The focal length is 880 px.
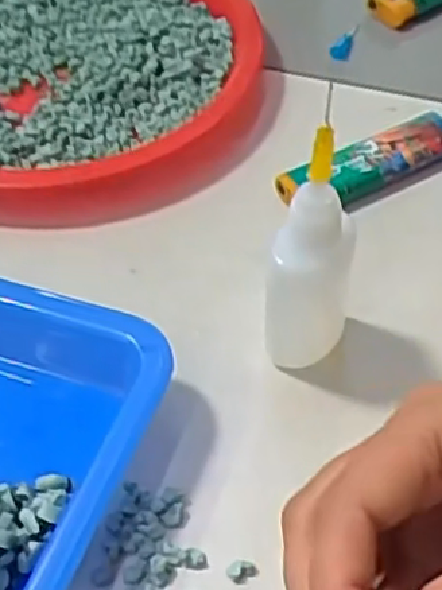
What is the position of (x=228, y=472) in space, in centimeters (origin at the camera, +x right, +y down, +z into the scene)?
(0.2, 5.6, 27.7)

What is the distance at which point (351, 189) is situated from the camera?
35.3 cm

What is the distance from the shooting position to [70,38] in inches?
16.45

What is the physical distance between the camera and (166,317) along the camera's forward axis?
1.049 ft

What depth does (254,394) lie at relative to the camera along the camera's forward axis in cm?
29.6

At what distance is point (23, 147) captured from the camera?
1.216ft

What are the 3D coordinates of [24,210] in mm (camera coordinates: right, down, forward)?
(-75, -32, 345)

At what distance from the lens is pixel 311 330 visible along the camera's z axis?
0.291 m

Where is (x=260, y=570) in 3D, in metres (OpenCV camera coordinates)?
(0.012, 0.080, 0.252)

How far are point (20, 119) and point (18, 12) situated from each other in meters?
0.075

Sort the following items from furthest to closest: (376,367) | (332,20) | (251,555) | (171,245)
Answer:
(332,20) > (171,245) > (376,367) > (251,555)

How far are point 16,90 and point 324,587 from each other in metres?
0.283

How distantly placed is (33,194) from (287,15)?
234 mm

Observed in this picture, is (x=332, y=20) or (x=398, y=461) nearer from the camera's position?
(x=398, y=461)

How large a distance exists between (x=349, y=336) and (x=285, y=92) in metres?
0.144

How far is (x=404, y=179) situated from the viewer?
35.8 cm

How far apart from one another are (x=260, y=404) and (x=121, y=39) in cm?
18.9

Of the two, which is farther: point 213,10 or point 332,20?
point 332,20

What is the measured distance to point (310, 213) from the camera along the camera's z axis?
256 millimetres

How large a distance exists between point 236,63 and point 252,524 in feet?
0.699

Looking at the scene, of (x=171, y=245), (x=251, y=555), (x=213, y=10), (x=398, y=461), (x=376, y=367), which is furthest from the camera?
(x=213, y=10)

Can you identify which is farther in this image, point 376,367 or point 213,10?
point 213,10

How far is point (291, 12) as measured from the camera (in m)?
0.508
